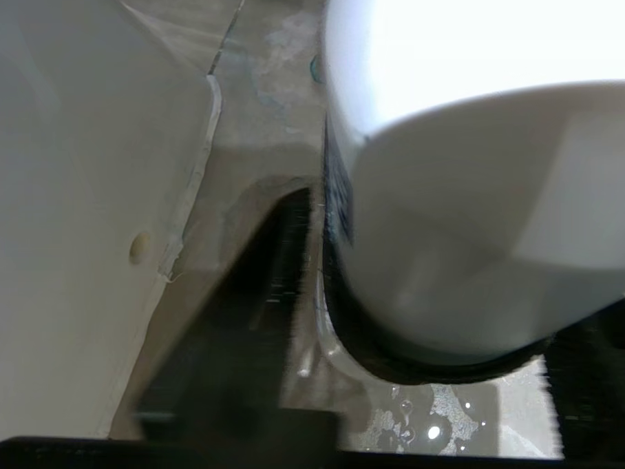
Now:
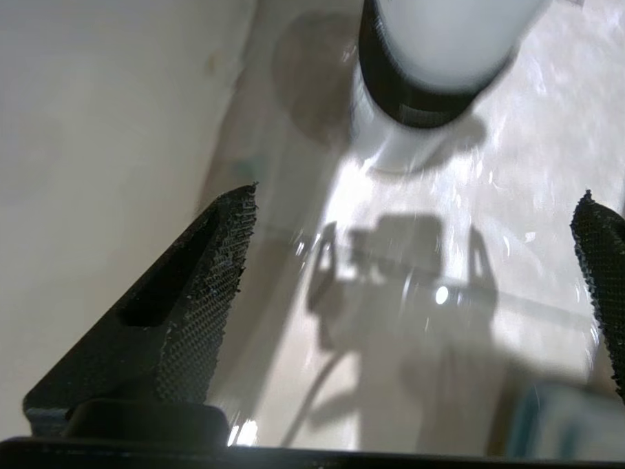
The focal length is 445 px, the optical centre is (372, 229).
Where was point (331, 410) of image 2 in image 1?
out of view
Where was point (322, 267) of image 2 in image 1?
out of view
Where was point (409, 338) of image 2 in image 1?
out of view
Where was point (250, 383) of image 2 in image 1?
out of view
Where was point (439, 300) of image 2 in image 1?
out of view
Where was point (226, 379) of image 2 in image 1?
out of view
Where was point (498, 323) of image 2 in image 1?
out of view
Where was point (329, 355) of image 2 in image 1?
out of view
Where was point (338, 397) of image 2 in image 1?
out of view
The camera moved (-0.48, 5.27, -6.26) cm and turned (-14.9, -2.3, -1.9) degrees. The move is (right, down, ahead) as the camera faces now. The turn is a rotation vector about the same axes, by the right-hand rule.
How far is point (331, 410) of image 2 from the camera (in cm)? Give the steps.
In image 1: out of view, so can't triangulate
Depth ≈ 31.8 cm
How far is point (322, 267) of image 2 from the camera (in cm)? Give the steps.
In image 1: out of view, so can't triangulate
Depth ≈ 32.7 cm
